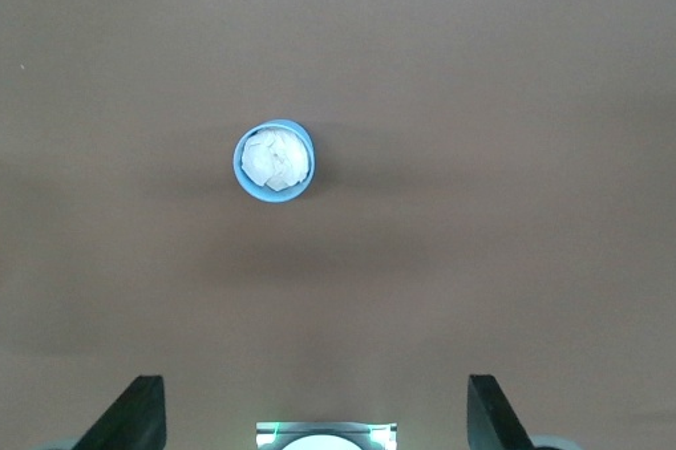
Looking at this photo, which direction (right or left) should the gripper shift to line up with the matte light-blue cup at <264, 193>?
Left.

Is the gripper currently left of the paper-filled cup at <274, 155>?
No.

